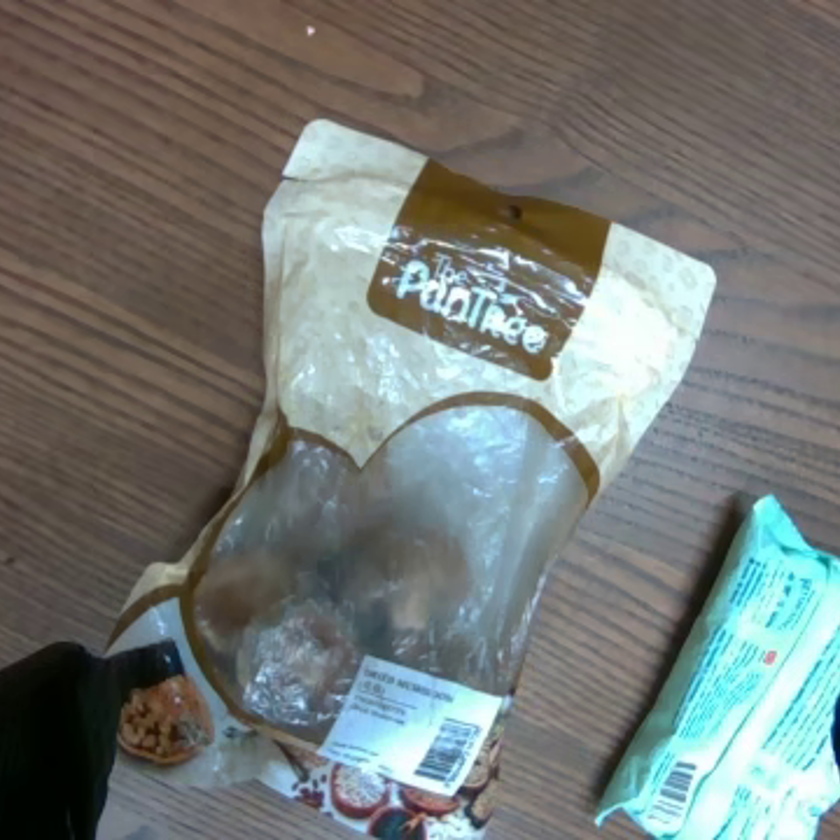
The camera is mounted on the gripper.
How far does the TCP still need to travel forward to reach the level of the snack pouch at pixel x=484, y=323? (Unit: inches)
6.7 inches.
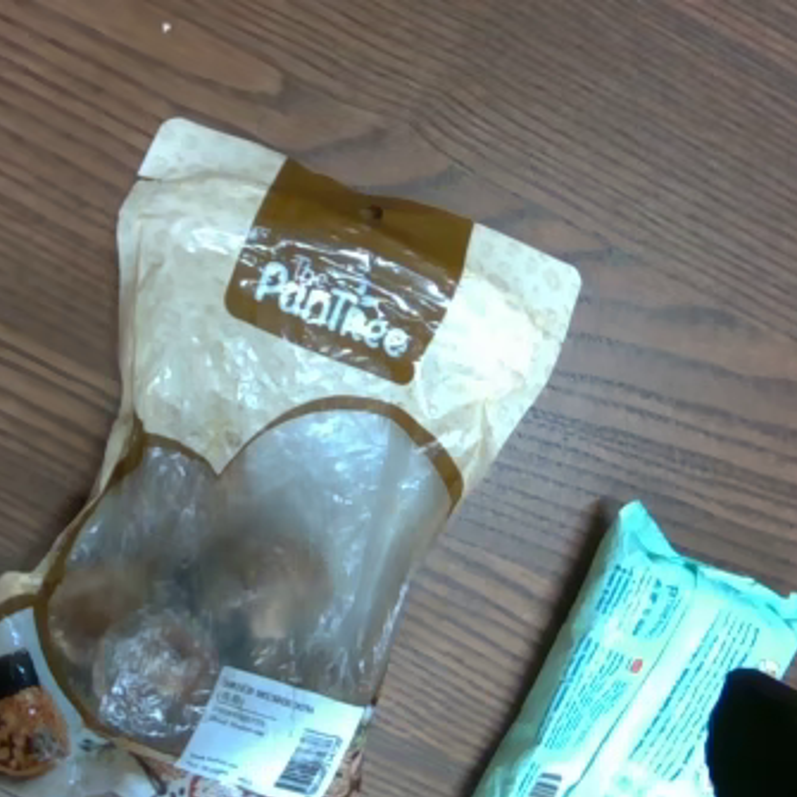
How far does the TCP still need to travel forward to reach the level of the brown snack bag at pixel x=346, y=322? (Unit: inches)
6.7 inches.
